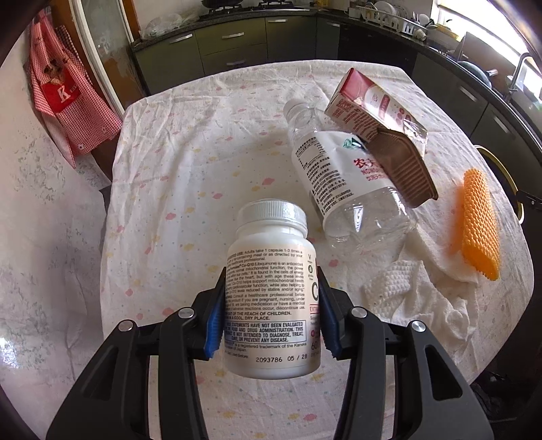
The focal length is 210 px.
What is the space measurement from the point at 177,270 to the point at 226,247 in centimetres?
4.6

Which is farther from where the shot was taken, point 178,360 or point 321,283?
point 321,283

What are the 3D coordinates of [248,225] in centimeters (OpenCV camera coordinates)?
(-1.0, 0.1, 10.4)

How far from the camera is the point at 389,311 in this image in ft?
0.413

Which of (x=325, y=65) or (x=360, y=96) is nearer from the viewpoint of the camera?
(x=360, y=96)

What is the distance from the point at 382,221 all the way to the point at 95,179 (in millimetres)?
1264

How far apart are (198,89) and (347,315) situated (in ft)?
1.199

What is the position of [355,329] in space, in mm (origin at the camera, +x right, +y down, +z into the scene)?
(34, 41, 69)

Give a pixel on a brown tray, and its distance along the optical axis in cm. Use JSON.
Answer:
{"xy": [403, 166], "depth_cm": 12.6}

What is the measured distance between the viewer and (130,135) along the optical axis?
257mm

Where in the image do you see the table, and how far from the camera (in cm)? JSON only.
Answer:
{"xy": [189, 176], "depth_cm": 20.5}

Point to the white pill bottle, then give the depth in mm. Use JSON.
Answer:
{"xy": [271, 291], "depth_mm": 82}

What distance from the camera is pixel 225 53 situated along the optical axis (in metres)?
1.017

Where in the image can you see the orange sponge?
(478,223)

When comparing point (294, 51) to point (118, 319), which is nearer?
point (118, 319)

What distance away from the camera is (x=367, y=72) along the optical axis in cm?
31.4

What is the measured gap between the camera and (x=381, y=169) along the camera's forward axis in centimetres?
12.9

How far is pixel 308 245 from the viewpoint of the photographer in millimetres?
98

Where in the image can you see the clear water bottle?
[342, 179]

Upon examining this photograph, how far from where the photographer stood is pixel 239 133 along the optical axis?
234mm

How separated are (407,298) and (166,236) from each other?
0.691 feet

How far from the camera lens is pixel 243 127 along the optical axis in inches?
9.43

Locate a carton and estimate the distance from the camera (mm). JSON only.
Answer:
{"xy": [372, 105], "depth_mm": 158}
